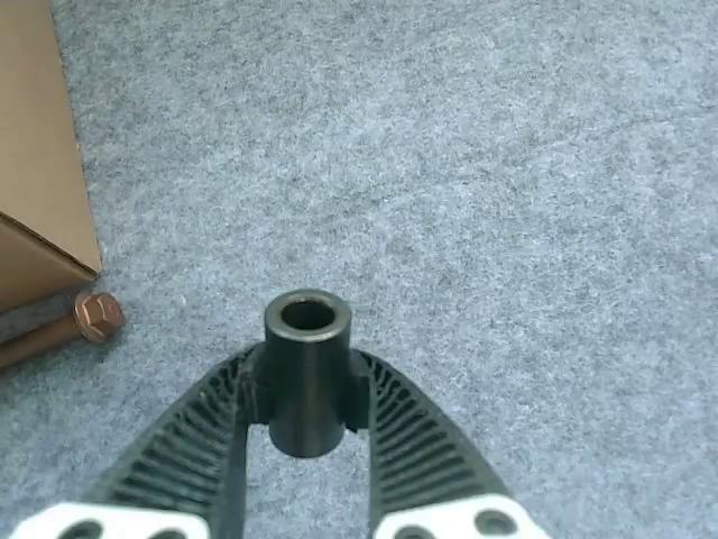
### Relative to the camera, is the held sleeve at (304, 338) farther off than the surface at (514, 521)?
Yes.

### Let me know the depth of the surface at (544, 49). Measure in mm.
Maybe 227 millimetres.

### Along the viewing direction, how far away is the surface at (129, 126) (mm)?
231 millimetres or so.

